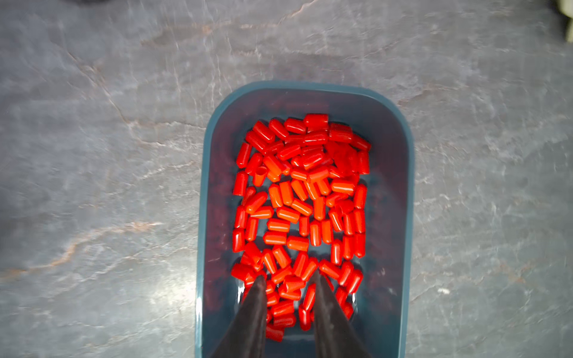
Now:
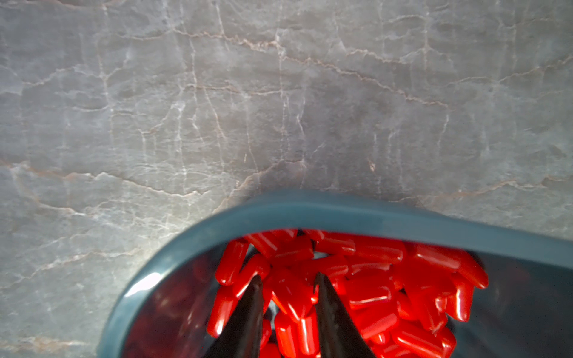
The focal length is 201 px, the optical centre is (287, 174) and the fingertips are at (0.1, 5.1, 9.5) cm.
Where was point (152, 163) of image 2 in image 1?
[199, 114]
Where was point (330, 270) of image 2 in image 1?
[294, 143]
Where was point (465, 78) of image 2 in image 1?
[347, 57]
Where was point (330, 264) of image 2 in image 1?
[293, 141]
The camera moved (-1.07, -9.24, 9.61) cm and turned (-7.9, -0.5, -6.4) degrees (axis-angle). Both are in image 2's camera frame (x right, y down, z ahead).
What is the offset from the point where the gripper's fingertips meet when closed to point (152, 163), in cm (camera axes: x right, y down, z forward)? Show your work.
Same point in image 1: (199, 114)
Lens distortion: small
With the camera's turn undone = (199, 114) rotated by (7.9, 0.5, 6.4) degrees = (205, 73)
Disparity in y = 73 − 163 = -90 px
Pixels from centre = 73 − 174 = -101 px
Depth = (focal length × move down − pixels from centre × move ahead) / disparity = (201 × (-9.24) − (-101) × 9.61) / (-90) = (-1857.24 − (-970.61)) / (-90) = -886.63 / (-90) = 9.9 cm
Right of the camera = (x − centre x) × depth / focal length = (152 − 287) × 9.9 / 201 = -6.6 cm
Down from the camera = (y − centre y) × depth / focal length = (163 − 174) × 9.9 / 201 = -0.5 cm
Offset = (right, down, depth) − fingertips = (-6.6, -0.5, 9.9) − (0.1, 5.1, 9.5) = (-6.7, -5.6, 0.4) cm
Would closing now pinch that exact spot? no
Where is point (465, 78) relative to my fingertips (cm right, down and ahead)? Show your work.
Same point in image 1: (347, 57)
Lens distortion: small
With the camera's turn undone = (347, 57) rotated by (7.9, 0.5, 6.4) degrees = (370, 25)
Disparity in x = 370 − 465 = -95 px
Pixels from centre = 370 − 287 = 83 px
Depth = (focal length × move right − pixels from centre × move ahead) / disparity = (201 × (-1.07) − 83 × 9.61) / (-95) = (-215.07 − 797.63) / (-95) = -1012.7 / (-95) = 10.7 cm
Right of the camera ≈ 9.5 cm
Down from the camera ≈ -4.7 cm
Offset = (right, down, depth) − fingertips = (9.5, -4.7, 10.7) − (0.1, 5.1, 9.5) = (9.4, -9.8, 1.2) cm
Would closing now pinch that exact spot? no
